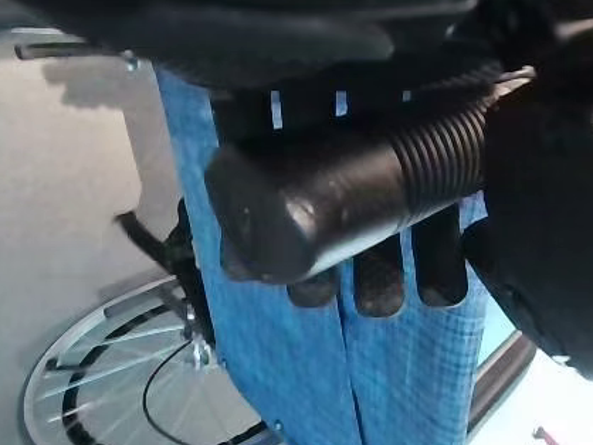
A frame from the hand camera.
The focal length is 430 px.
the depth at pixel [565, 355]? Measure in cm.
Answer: 7.5 cm.
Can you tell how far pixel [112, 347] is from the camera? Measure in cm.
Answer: Pixel [112, 347] sits about 77.2 cm away.
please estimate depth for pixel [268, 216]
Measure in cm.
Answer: 7.6 cm or so.
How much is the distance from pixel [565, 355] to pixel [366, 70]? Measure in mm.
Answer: Somewhere around 67 mm.
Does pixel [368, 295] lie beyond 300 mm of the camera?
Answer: No
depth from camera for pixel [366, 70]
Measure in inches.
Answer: 3.4 in.
